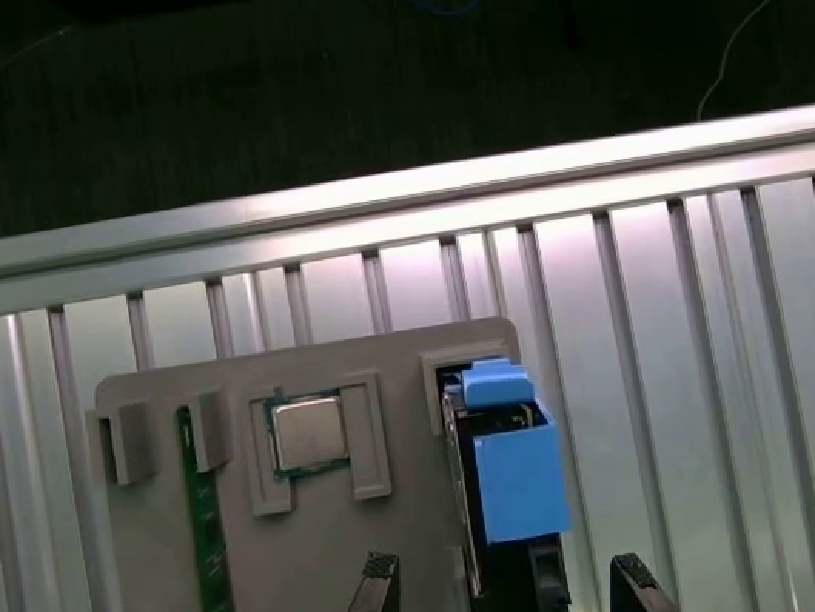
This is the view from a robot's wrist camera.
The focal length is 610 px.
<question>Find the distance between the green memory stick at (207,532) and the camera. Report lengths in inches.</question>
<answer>Somewhere near 10.9 inches.</answer>
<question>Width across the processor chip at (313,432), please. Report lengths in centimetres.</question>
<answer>I'd put it at 3.2 centimetres.</answer>
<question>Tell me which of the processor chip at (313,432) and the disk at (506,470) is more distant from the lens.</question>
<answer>the processor chip</answer>
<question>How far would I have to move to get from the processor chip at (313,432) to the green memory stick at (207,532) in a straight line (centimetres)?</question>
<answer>roughly 6.5 centimetres</answer>
